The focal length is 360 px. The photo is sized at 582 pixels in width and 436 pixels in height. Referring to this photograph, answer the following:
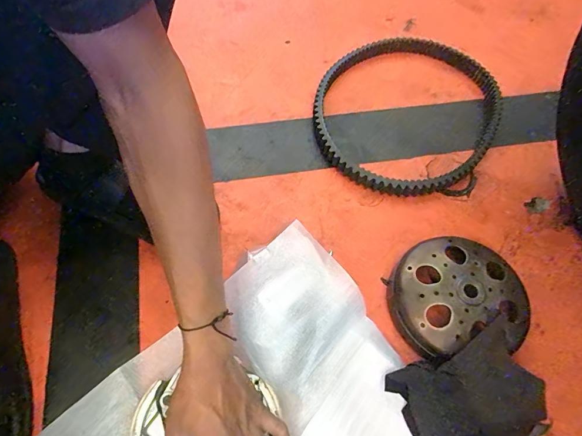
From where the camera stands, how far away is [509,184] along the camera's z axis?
575 mm

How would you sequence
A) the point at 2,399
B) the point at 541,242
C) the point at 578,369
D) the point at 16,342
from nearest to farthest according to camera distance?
1. the point at 2,399
2. the point at 16,342
3. the point at 578,369
4. the point at 541,242

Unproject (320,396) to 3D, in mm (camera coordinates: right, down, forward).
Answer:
(31, 187, 370)

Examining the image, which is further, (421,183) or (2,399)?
(421,183)

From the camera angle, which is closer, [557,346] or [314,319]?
[314,319]

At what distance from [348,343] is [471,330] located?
0.448 ft

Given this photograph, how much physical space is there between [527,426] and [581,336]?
0.189 metres

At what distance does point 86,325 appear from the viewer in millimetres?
419

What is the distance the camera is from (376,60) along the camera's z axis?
661 mm

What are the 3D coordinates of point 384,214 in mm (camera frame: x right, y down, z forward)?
(134, -5, 519)

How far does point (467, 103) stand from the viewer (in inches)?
25.15

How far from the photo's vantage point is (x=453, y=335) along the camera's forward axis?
0.394m

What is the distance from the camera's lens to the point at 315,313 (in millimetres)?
394

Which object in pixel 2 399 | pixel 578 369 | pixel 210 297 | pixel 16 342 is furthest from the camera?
pixel 578 369

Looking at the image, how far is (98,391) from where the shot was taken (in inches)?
14.79

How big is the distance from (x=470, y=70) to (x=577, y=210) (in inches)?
11.89

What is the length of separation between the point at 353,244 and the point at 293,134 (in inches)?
8.36

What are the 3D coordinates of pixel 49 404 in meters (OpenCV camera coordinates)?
(-0.258, 0.200, 0.371)

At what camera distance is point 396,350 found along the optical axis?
42.8cm

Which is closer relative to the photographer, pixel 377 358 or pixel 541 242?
pixel 377 358

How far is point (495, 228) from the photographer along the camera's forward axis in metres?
0.526

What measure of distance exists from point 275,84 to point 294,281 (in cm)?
37.8

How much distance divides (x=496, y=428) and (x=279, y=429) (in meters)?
0.215
